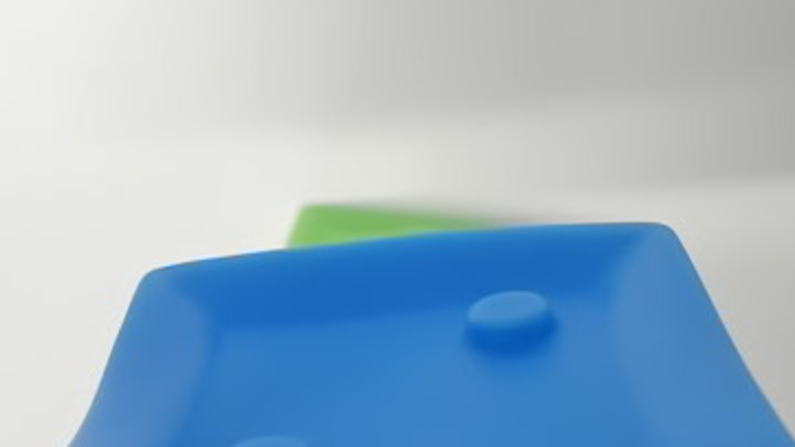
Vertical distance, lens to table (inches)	11.2
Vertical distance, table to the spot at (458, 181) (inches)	0.0
